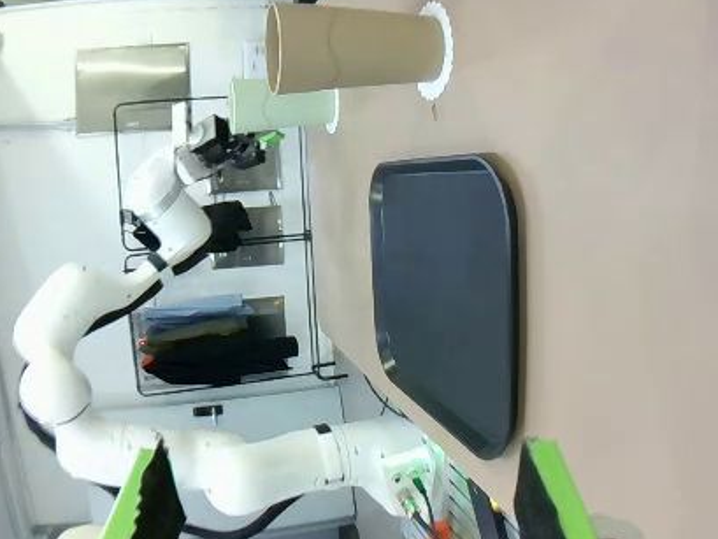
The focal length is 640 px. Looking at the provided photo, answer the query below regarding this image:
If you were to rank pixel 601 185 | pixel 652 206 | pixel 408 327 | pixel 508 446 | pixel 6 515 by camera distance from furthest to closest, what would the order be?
pixel 6 515 > pixel 408 327 > pixel 508 446 > pixel 601 185 > pixel 652 206

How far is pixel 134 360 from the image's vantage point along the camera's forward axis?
4140 millimetres

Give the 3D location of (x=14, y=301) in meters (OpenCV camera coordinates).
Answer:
(-2.324, 0.209, 3.877)

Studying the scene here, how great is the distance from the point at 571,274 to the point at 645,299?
7.7 cm

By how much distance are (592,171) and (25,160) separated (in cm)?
424.2

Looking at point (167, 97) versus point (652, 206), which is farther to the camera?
point (167, 97)

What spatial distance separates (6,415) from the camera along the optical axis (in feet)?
12.83

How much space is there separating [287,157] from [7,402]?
262.3 centimetres

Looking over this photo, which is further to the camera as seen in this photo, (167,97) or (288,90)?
(167,97)

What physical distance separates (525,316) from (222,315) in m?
3.83

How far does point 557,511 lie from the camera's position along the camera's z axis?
10.6 cm

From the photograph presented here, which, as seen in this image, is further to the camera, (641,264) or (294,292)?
(294,292)

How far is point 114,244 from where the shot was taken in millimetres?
4036

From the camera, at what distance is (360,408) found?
4038 millimetres

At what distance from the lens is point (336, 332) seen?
1.07 m

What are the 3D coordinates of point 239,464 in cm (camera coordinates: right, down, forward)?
(-18.2, 29.9, 93.5)

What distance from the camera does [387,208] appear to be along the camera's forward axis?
2.504 ft

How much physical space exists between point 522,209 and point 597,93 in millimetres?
127

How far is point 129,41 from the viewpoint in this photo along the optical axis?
12.994 feet

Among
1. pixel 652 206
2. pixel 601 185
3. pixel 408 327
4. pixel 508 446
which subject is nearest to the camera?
pixel 652 206

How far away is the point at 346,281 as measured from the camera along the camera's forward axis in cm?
99.1

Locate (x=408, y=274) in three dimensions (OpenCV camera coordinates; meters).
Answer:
(0.055, 0.006, 0.715)

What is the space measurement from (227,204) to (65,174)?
1124mm
